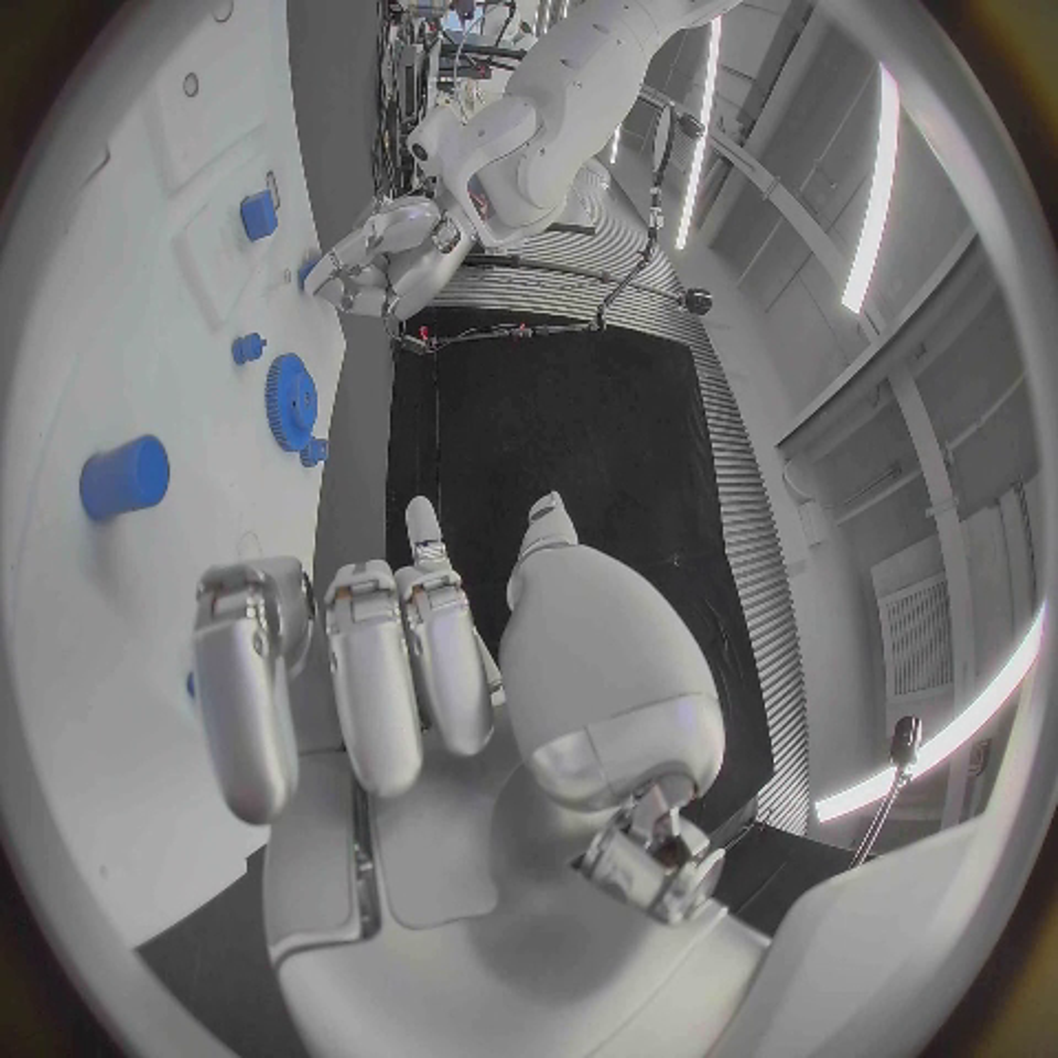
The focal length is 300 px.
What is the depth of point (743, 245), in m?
1.867
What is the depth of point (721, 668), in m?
0.972
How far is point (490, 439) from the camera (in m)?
0.917
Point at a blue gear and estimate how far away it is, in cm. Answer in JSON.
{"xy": [287, 391], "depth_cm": 16.7}
